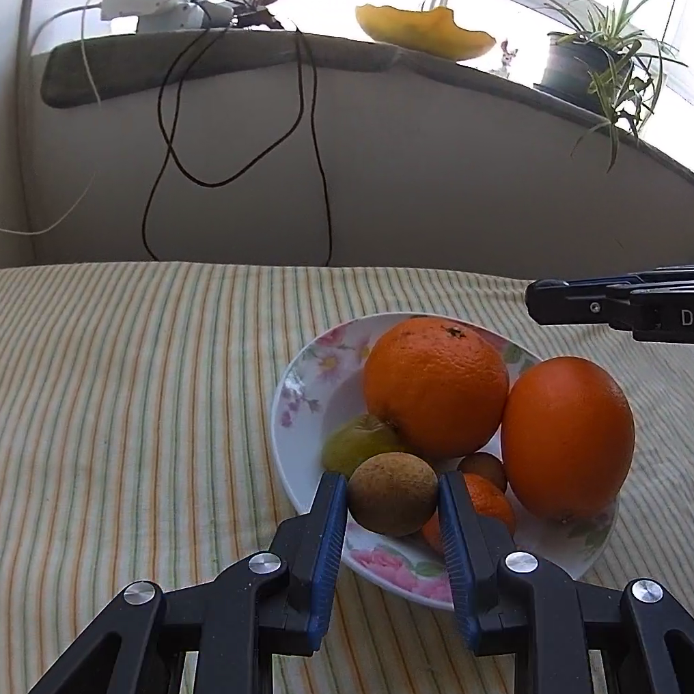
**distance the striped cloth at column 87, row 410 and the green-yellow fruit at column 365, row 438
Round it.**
The distance of the striped cloth at column 87, row 410 from the green-yellow fruit at column 365, row 438 is about 16 centimeters.

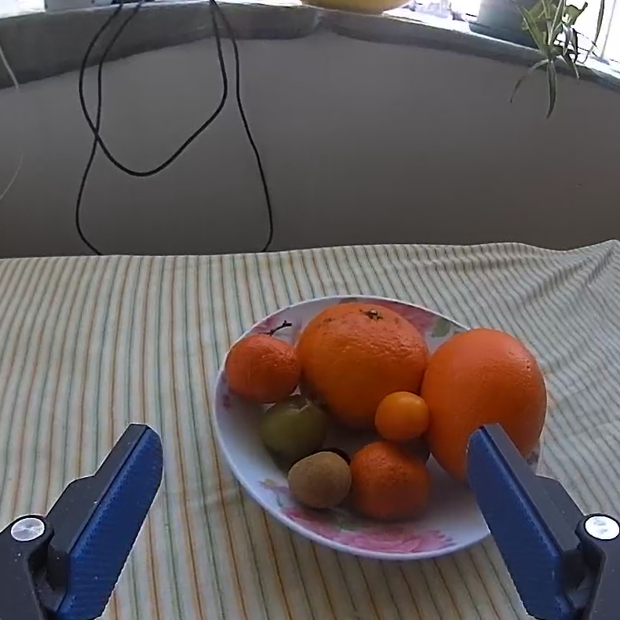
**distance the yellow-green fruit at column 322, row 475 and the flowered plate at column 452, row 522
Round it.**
The distance of the yellow-green fruit at column 322, row 475 from the flowered plate at column 452, row 522 is about 7 centimeters.

